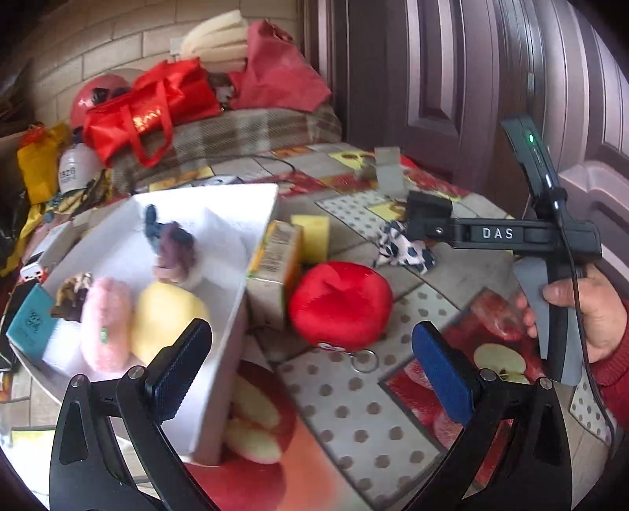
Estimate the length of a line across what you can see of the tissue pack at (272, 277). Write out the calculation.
True size ~ 8.5 cm
Endpoints: (259, 326), (287, 222)
Size in the image = sqrt((287 - 259)**2 + (326 - 222)**2) = 108 px
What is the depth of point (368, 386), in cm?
13.8
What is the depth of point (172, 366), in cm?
7.1
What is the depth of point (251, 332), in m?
0.172
